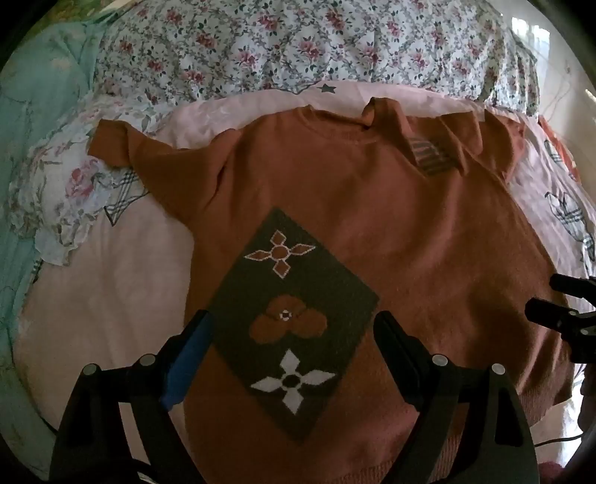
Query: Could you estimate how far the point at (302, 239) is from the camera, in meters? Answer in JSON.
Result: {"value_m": 0.244}
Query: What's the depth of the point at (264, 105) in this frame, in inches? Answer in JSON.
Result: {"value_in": 15.8}
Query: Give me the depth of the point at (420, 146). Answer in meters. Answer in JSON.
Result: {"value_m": 0.319}
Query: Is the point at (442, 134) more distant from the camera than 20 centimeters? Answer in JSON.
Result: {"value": true}
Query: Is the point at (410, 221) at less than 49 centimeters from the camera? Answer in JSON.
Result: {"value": true}
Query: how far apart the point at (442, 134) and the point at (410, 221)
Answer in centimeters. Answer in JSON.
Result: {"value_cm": 23.9}
